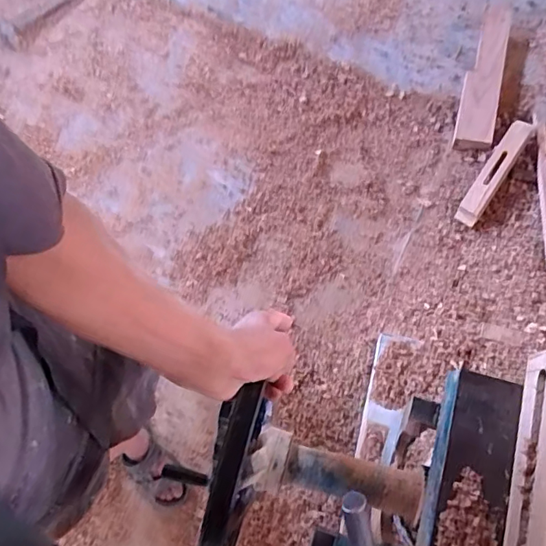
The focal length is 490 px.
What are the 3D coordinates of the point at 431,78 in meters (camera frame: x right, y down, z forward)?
(0.528, -0.647, 1.622)

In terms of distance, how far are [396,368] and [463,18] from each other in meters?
1.238

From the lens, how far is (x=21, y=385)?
40.1cm

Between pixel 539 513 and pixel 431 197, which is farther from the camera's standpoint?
pixel 431 197

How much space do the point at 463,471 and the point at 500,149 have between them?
3.932 feet

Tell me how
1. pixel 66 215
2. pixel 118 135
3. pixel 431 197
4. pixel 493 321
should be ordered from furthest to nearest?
pixel 118 135 > pixel 431 197 > pixel 493 321 > pixel 66 215

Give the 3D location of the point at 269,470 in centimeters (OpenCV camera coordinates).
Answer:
(-0.4, 22.5, 55.7)

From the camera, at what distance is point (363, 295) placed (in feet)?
4.593

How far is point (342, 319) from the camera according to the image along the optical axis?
138.7 cm

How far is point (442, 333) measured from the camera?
124.6 centimetres

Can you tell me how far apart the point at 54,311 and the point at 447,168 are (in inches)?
54.08

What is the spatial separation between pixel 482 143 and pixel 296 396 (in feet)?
3.073

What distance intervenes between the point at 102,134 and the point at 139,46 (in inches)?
14.05

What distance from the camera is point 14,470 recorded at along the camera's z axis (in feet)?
1.256

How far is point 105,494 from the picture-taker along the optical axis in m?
1.301

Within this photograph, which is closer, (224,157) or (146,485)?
(146,485)

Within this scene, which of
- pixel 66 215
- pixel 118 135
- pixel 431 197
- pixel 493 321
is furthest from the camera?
pixel 118 135

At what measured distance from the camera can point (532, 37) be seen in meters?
1.590

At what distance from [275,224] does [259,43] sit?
69.3 cm

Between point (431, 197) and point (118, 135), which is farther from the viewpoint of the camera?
point (118, 135)

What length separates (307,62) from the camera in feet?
5.645

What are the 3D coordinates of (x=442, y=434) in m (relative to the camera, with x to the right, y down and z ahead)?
(0.191, 0.182, 0.540)

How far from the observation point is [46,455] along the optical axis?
1.456ft
